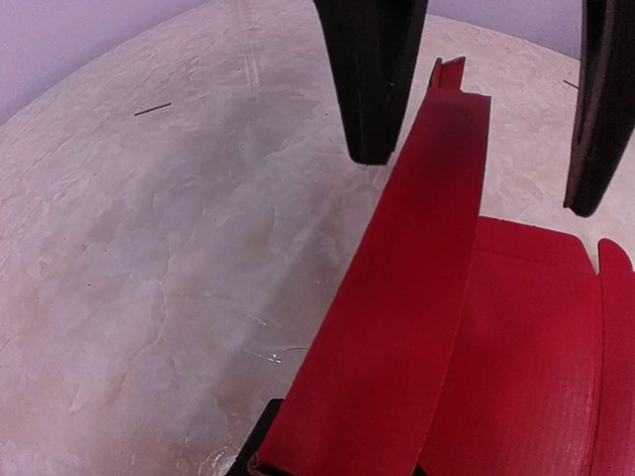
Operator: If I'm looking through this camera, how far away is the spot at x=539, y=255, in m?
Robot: approx. 0.149 m
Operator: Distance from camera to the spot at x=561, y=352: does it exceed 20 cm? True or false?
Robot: false
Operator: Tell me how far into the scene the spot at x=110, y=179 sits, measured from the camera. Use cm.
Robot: approx. 21.6 cm
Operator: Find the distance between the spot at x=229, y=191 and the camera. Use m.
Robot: approx. 0.199 m
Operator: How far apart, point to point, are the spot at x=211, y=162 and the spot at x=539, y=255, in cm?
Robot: approx. 19.9 cm
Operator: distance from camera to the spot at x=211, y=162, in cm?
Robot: approx. 21.7 cm
